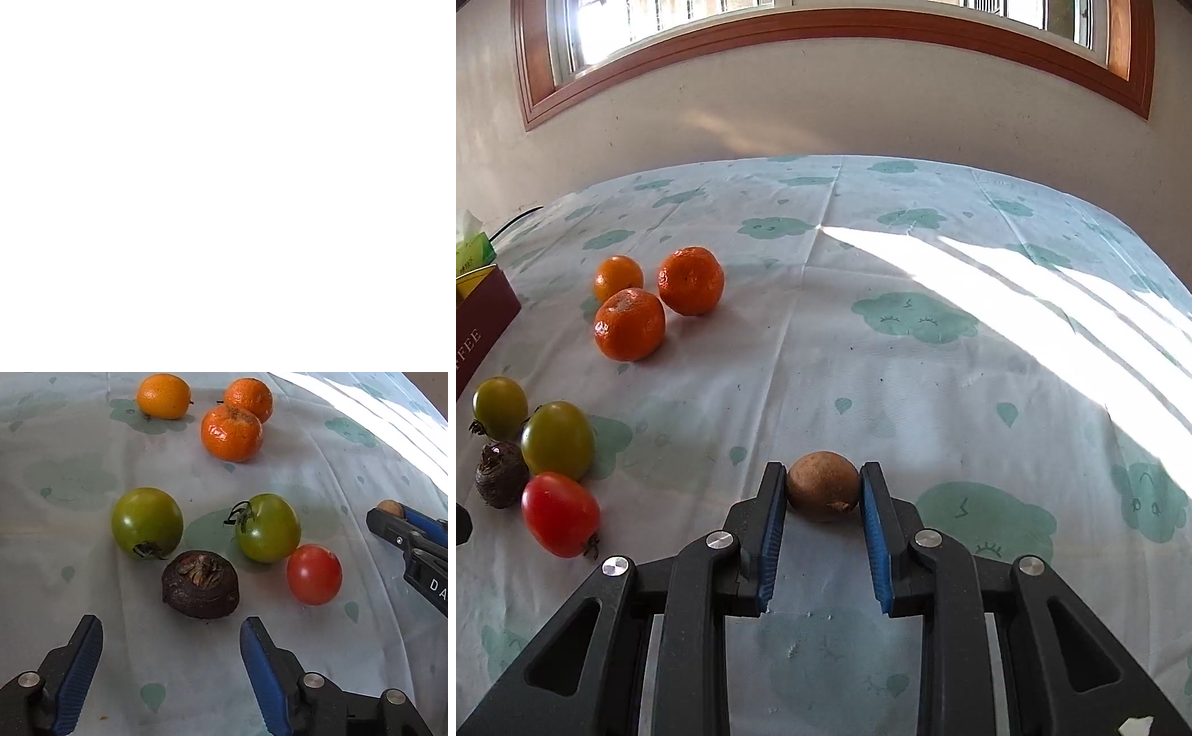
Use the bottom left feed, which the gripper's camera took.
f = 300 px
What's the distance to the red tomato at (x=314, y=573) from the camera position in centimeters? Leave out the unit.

14.3

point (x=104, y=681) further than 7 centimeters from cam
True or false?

true

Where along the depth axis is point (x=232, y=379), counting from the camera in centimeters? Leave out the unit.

26.1

